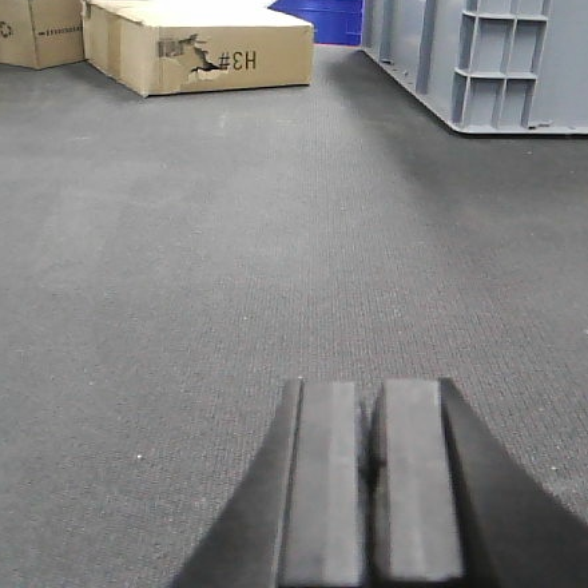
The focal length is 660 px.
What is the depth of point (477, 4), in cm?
69.8
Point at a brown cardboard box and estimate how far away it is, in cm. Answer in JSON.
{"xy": [158, 47], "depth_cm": 82.1}
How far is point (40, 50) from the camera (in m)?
0.931
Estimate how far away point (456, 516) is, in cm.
7.7
